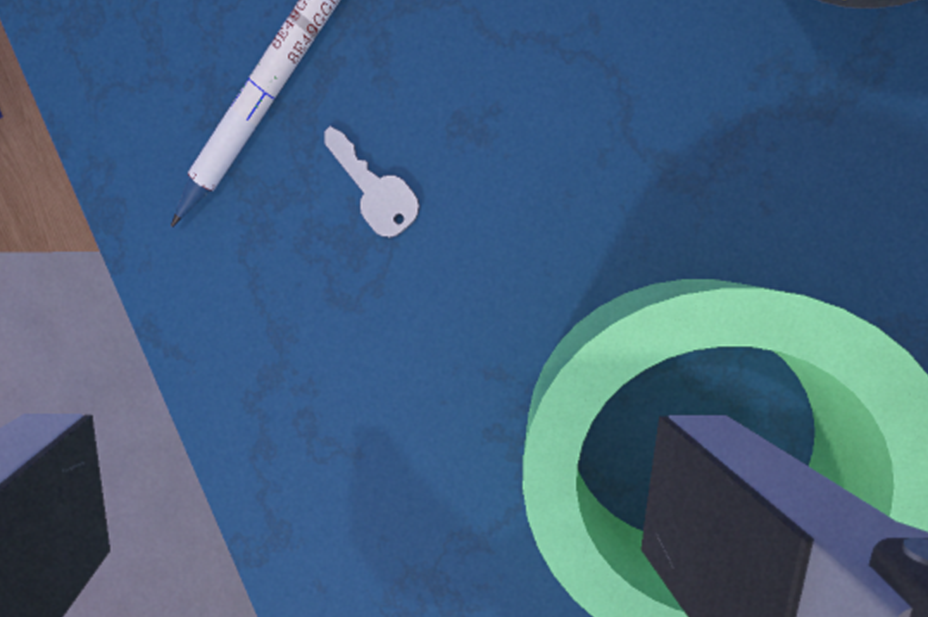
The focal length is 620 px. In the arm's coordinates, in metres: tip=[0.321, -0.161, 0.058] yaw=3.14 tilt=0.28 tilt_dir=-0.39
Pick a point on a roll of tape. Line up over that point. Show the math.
Roll of tape: pixel (852, 433)
Where the gripper would land: (472, 352)
Offset right in the picture ≈ 0.110 m
Offset up in the picture ≈ -0.013 m
Picture right, in the arm's axes = (cos(yaw), sin(yaw)) = (cos(3.14), sin(3.14)) = (-1.000, 0.002)
Picture up, in the arm's axes = (-sin(yaw), cos(yaw)) = (-0.002, -1.000)
Move = offset right × picture right + offset up × picture up = 0.110 × (-1.000, 0.002) + (-0.013) × (-0.002, -1.000) = (-0.110, 0.013) m
Goal = tip + move = (0.321, -0.161) + (-0.110, 0.013) = (0.211, -0.148) m
Length of the move = √((-0.110)² + 0.013²) = 0.111 m
Lined up before moving (within 0.02 m)? 0.111 ≥ 0.02, so no
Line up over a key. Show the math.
Key: pixel (376, 190)
Where the gripper would land: (472, 352)
Offset right in the picture ≈ -0.034 m
Offset up in the picture ≈ 0.056 m
Picture right, in the arm's axes = (cos(yaw), sin(yaw)) = (cos(3.14), sin(3.14)) = (-1.000, 0.002)
Picture up, in the arm's axes = (-sin(yaw), cos(yaw)) = (-0.002, -1.000)
Move = offset right × picture right + offset up × picture up = -0.034 × (-1.000, 0.002) + 0.056 × (-0.002, -1.000) = (0.034, -0.056) m
Goal = tip + move = (0.321, -0.161) + (0.034, -0.056) = (0.355, -0.217) m
Length of the move = √(0.034² + (-0.056)²) = 0.066 m
Lined up before moving (within 0.02 m)? 0.066 ≥ 0.02, so no
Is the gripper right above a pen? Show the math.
Pen: pixel (273, 71)
Where the gripper would land: (472, 352)
Offset right in the picture ≈ -0.070 m
Offset up in the picture ≈ 0.096 m
Picture right, in the arm's axes = (cos(yaw), sin(yaw)) = (cos(3.14), sin(3.14)) = (-1.000, 0.002)
Picture up, in the arm's axes = (-sin(yaw), cos(yaw)) = (-0.002, -1.000)
Move = offset right × picture right + offset up × picture up = -0.070 × (-1.000, 0.002) + 0.096 × (-0.002, -1.000) = (0.070, -0.096) m
Goal = tip + move = (0.321, -0.161) + (0.070, -0.096) = (0.391, -0.257) m
Length of the move = √(0.070² + (-0.096)²) = 0.119 m
Lined up (within 0.02 m)? 0.119 ≥ 0.02, so no
